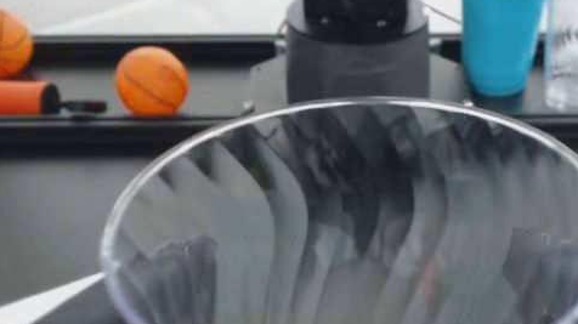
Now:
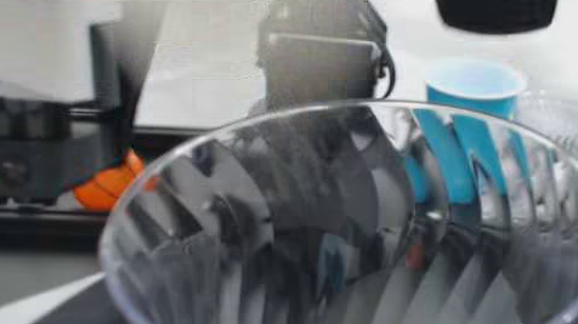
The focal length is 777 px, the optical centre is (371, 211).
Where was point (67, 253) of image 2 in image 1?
[119, 153]
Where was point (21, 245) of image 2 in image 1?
[75, 148]
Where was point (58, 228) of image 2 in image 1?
[109, 131]
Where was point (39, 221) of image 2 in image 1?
[90, 124]
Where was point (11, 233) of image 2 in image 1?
[65, 137]
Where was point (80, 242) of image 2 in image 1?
[131, 143]
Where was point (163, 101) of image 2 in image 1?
[196, 7]
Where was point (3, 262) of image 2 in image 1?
[60, 164]
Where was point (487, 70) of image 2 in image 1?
out of view
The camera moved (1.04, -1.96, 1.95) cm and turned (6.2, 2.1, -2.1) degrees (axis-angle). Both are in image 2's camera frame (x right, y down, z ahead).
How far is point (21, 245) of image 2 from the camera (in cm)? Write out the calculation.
Match in image 1: (75, 148)
Lens distortion: small
With the camera's turn undone = (75, 148) rotated by (-6.2, -2.1, 2.1) degrees = (44, 220)
Disparity in y = 220 − 245 = -25 px
Pixels from centre = 220 − 211 = 9 px
Depth = (focal length × move down − pixels from centre × move ahead) / disparity = (777 × (-1.96) − 9 × 1.95) / (-25) = (-1522.92 − 17.55) / (-25) = -1540.47 / (-25) = 61.6 cm
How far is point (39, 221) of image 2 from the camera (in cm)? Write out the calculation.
Match in image 1: (90, 124)
Lens distortion: small
With the camera's turn undone = (90, 124) rotated by (-6.2, -2.1, 2.1) degrees = (61, 197)
Disparity in y = 197 − 221 = -24 px
Pixels from centre = 197 − 211 = -14 px
Depth = (focal length × move down − pixels from centre × move ahead) / disparity = (777 × (-1.96) − (-14) × 1.95) / (-24) = (-1522.92 − (-27.3)) / (-24) = -1495.62 / (-24) = 62.3 cm
